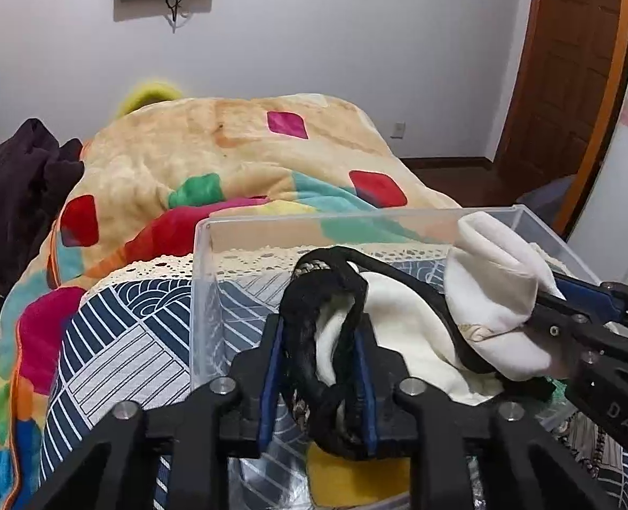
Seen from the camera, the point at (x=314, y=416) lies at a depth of 0.10 metres.
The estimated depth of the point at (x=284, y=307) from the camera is 0.12 metres.
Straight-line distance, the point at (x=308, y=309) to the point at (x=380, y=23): 1.63 metres.
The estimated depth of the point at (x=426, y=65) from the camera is 1.49 metres.
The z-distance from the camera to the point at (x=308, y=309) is 0.11 metres.
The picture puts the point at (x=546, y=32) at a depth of 1.26 metres.
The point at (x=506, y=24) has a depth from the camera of 1.42 metres.
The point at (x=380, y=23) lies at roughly 1.26 metres from the camera.
